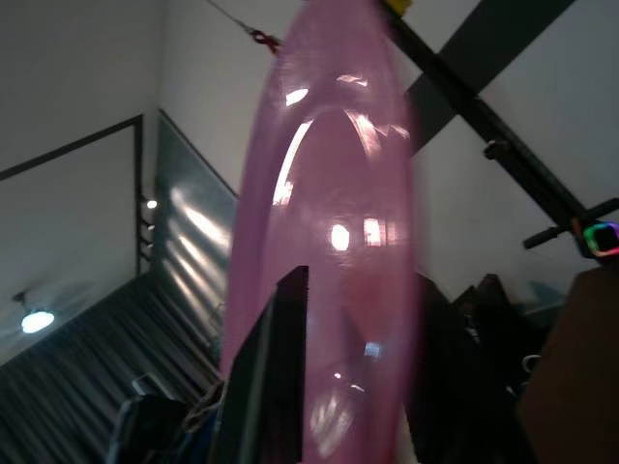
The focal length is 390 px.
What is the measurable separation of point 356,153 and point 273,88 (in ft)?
0.255

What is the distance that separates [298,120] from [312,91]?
2.0cm

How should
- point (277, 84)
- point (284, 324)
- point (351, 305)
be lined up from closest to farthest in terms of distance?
point (284, 324) → point (351, 305) → point (277, 84)

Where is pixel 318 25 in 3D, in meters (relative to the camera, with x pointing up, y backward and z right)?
(0.081, -0.156, 0.004)

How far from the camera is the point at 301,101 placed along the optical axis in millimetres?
183

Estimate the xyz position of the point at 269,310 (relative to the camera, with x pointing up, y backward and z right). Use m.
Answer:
(-0.018, -0.084, -0.009)

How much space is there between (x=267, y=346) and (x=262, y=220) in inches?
6.06

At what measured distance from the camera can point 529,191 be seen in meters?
0.900

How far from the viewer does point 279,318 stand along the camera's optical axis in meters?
0.081

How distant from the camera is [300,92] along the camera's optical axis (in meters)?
0.181

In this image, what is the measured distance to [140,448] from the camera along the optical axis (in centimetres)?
25.1

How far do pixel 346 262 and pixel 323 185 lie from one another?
4.0 centimetres

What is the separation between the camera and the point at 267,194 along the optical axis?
22.1cm

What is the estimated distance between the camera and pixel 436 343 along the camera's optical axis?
0.076m

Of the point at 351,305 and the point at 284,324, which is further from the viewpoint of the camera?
the point at 351,305

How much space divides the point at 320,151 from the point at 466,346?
0.368 feet

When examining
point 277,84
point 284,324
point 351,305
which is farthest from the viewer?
point 277,84

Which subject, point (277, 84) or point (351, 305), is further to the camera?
point (277, 84)

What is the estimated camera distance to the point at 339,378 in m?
0.133

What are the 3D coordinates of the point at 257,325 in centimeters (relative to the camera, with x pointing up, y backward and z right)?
(-2.1, -8.4, -1.1)

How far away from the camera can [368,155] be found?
13.2 centimetres

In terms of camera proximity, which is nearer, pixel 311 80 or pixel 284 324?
pixel 284 324

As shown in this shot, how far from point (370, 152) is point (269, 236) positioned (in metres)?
0.103
